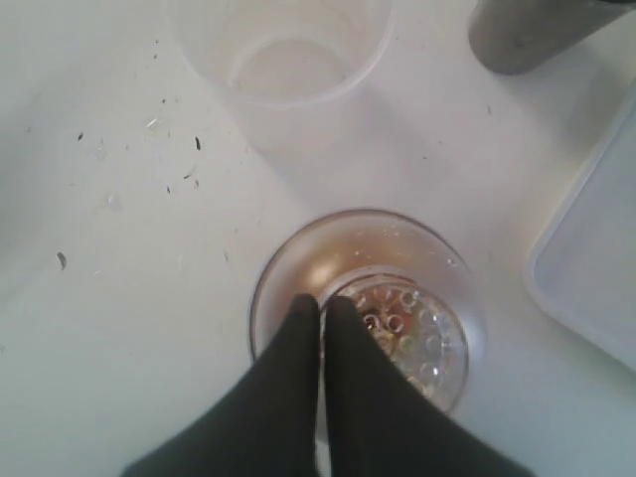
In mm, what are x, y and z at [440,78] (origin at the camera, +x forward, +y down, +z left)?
(336, -94, -84)

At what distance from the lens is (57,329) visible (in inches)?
12.43

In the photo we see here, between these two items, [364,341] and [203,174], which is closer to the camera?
[364,341]

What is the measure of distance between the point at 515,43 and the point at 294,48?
0.142 m

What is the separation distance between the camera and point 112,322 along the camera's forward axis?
0.317 metres

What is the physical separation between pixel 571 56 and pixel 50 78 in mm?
354

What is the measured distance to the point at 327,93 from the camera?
0.333 m

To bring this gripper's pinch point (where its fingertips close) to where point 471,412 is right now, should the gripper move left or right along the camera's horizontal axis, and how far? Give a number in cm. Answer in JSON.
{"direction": "right", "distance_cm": 9.7}

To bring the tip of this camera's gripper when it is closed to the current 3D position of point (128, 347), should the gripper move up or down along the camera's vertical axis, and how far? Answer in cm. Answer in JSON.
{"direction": "down", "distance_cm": 5.0}

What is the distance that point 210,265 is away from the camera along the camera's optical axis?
1.053 feet

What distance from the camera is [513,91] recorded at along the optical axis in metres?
0.336

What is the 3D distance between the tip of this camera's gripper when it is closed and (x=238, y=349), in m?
0.209

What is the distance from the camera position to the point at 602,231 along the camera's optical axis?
0.325m

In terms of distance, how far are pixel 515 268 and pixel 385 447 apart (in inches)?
11.42

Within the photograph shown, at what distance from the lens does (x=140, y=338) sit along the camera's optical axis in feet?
1.036

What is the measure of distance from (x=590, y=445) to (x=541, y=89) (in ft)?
0.769

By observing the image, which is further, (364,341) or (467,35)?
(467,35)

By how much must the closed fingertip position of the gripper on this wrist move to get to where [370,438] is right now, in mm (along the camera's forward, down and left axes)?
(-56, -5, -5)

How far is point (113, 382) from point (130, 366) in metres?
0.014

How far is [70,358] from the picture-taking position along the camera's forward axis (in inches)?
12.37

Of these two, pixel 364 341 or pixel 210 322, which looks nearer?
pixel 364 341

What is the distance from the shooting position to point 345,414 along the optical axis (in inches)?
2.83

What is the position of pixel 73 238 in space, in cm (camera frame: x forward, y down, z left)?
(32.2, 1.5, 15.9)

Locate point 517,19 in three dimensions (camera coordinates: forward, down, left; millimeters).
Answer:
(283, -113, -115)

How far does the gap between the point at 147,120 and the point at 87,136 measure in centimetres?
4.0
